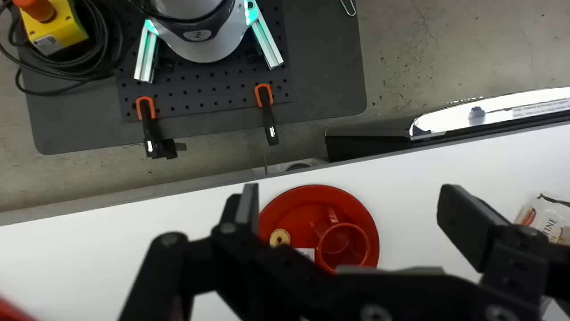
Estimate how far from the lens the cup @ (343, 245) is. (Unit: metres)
about 0.671 m
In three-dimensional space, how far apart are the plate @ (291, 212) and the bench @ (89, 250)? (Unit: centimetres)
about 39.9 cm
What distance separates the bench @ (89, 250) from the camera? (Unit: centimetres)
about 63.4 cm
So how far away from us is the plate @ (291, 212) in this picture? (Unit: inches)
about 26.0 in
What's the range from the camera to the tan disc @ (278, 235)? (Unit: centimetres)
about 65.2 cm
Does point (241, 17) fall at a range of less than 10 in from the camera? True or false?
false
